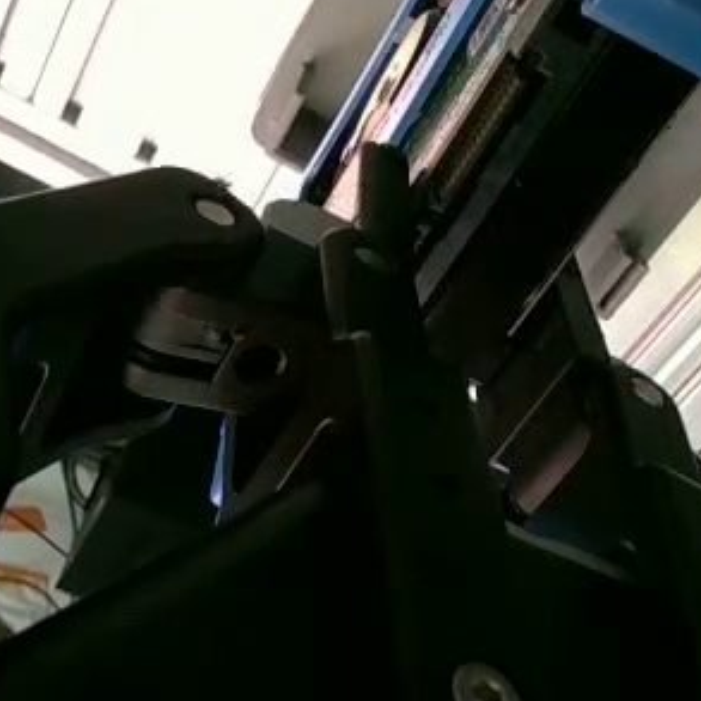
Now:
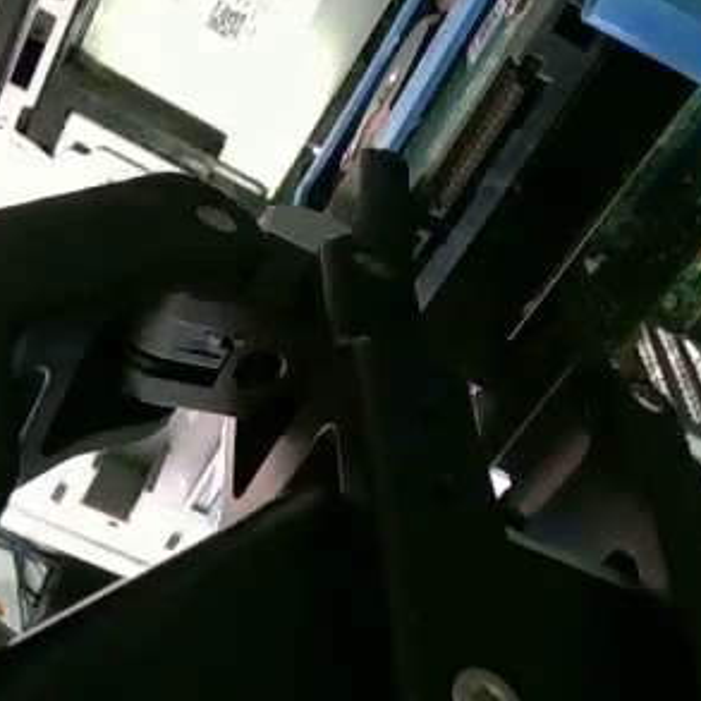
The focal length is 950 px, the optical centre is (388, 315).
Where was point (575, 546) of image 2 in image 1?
on the gripper
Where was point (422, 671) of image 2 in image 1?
on the gripper
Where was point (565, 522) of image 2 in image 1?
on the gripper
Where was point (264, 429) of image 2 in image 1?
on the gripper
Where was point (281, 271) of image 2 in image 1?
on the gripper
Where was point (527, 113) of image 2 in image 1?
moved
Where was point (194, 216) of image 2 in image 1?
on the gripper
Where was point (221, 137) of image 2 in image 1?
out of view
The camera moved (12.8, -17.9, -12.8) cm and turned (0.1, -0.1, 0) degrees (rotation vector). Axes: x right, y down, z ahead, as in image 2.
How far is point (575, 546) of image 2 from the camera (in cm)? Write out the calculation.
In image 1: it moves with the camera, so can't triangulate
Depth by eye ≈ 11.3 cm
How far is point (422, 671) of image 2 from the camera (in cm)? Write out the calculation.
In image 1: it moves with the camera, so can't triangulate
Depth by eye ≈ 6.5 cm
